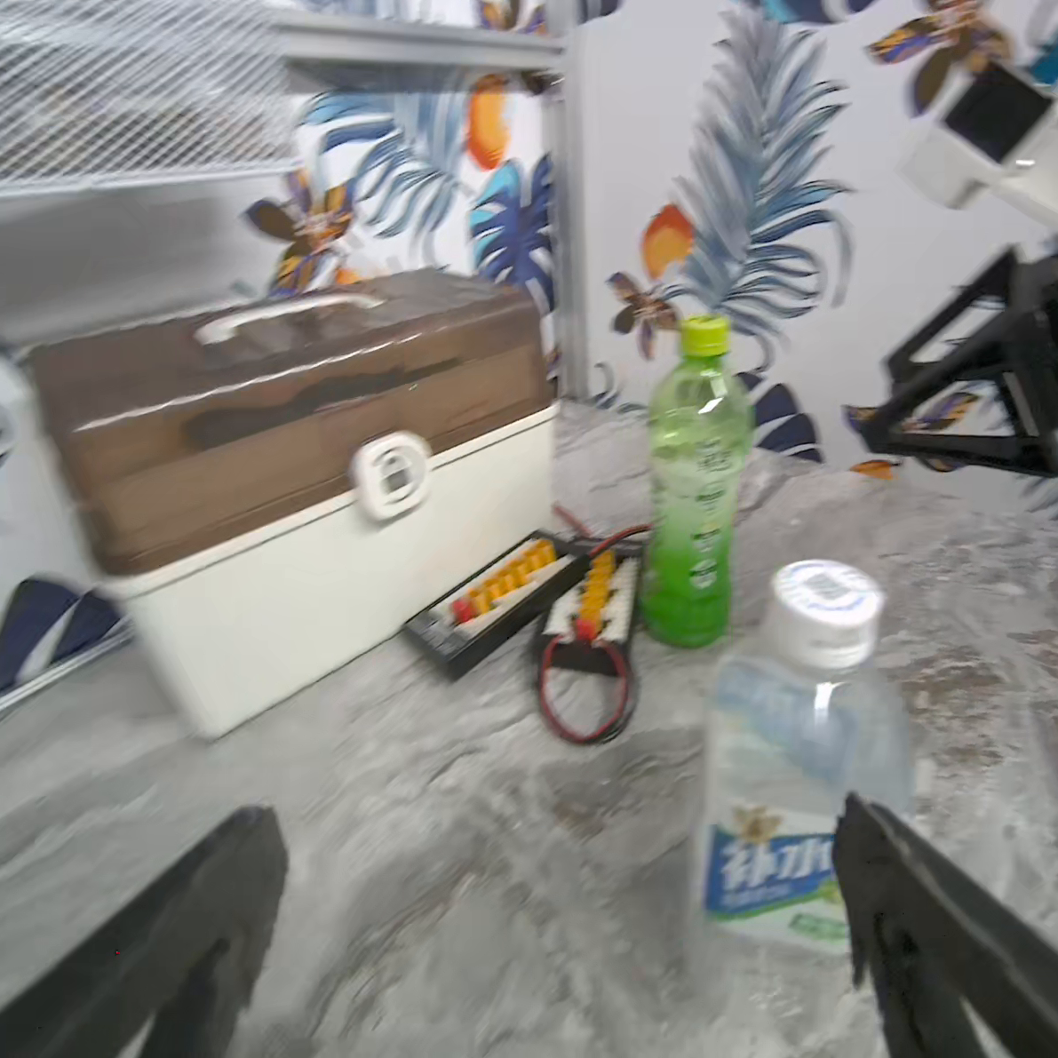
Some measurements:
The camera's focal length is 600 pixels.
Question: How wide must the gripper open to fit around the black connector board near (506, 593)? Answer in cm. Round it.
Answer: 5 centimetres

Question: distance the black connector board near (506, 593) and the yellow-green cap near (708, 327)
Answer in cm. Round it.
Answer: 23 centimetres

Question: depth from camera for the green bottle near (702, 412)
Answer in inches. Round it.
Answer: 14 inches

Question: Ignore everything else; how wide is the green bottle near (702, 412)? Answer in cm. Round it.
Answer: 5 centimetres

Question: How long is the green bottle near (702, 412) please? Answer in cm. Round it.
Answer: 22 centimetres

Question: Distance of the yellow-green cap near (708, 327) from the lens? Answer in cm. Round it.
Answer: 35 centimetres

